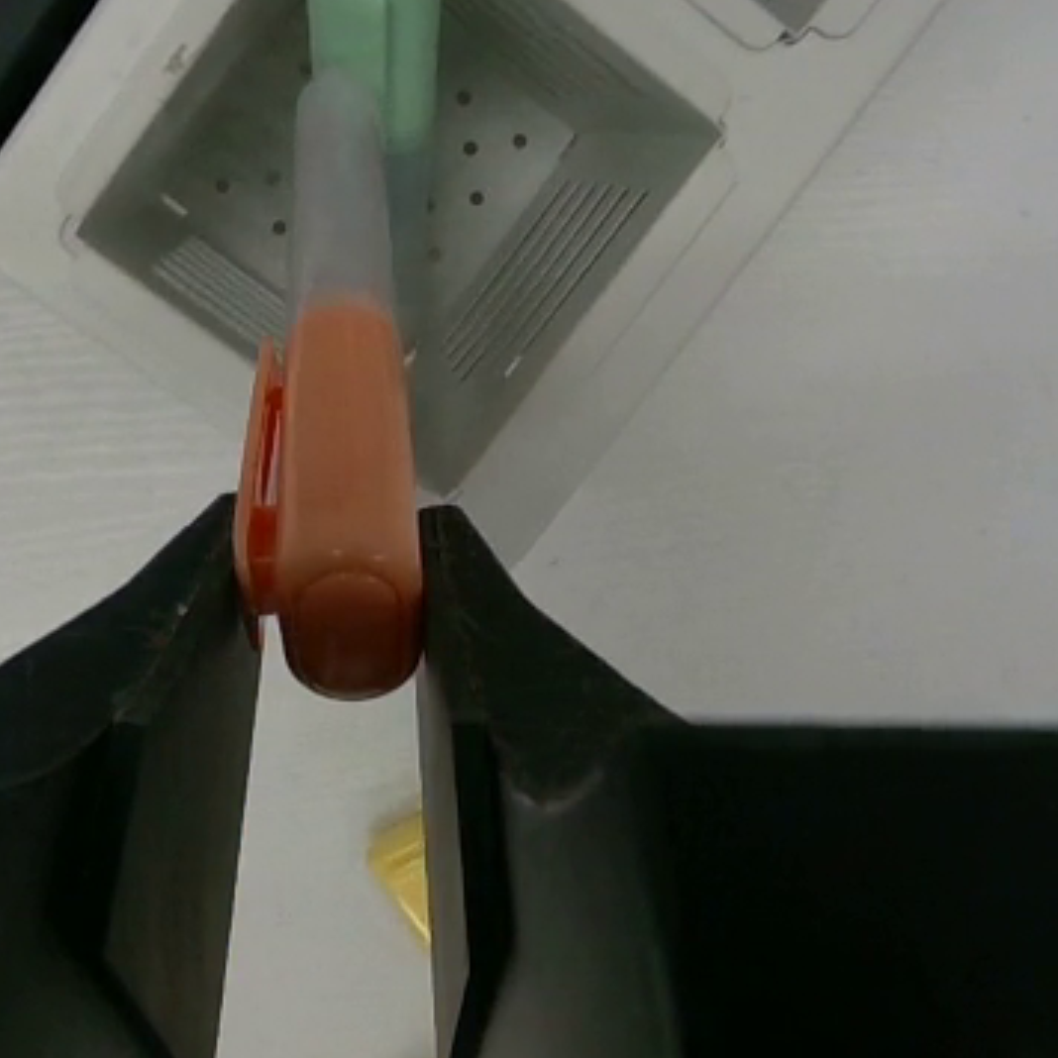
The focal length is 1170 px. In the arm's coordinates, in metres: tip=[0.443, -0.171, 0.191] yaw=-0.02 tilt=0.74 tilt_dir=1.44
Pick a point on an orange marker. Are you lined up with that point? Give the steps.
Orange marker: at (328, 482)
Going straight down, the gripper lands at: (337, 521)
Error right in the image ≈ -0.003 m
Error up in the image ≈ 0.012 m
Image right, in the arm's axes = (cos(yaw), sin(yaw)) = (cos(-0.02), sin(-0.02)) = (1.000, -0.020)
Image up, in the arm's axes = (-sin(yaw), cos(yaw)) = (0.020, 1.000)
Move = error right * image right + error up * image up = -0.003 * (1.000, -0.020) + 0.012 * (0.020, 1.000) = (-0.003, 0.012) m
New position = tip + move = (0.443, -0.171) + (-0.003, 0.012) = (0.440, -0.159) m
Distance to move = sqrt((-0.003)^2 + 0.012^2) = 0.012 m
Lined up (within 0.02 m)? 0.012 < 0.02, so yes
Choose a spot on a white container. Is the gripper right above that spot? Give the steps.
White container: at (661, 57)
Going straight down, the gripper lands at: (337, 521)
Error right in the image ≈ 0.052 m
Error up in the image ≈ 0.064 m
Image right, in the arm's axes = (cos(yaw), sin(yaw)) = (cos(-0.02), sin(-0.02)) = (1.000, -0.020)
Image up, in the arm's axes = (-sin(yaw), cos(yaw)) = (0.020, 1.000)
Move = error right * image right + error up * image up = 0.052 * (1.000, -0.020) + 0.064 * (0.020, 1.000) = (0.053, 0.063) m
New position = tip + move = (0.443, -0.171) + (0.053, 0.063) = (0.496, -0.108) m
Distance to move = sqrt(0.053^2 + 0.063^2) = 0.082 m
Lined up (within 0.02 m)? 0.082 >= 0.02, so no
